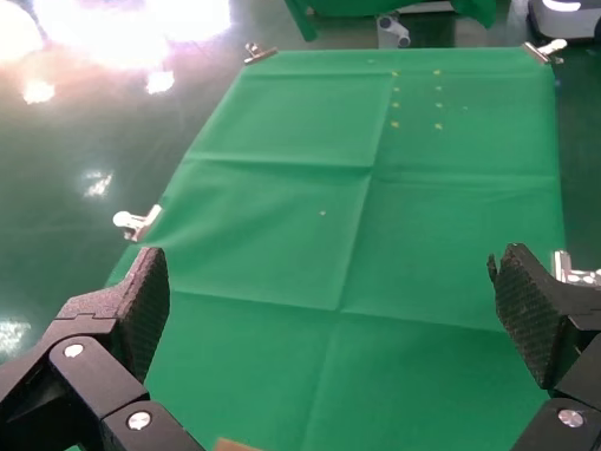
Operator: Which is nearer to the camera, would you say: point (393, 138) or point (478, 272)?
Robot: Point (478, 272)
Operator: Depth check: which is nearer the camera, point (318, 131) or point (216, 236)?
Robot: Point (216, 236)
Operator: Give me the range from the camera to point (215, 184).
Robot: About 79.3 cm
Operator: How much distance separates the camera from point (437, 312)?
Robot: About 60.7 cm
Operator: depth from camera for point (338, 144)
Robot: About 83.0 cm
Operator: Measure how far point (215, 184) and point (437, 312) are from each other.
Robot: About 38.4 cm
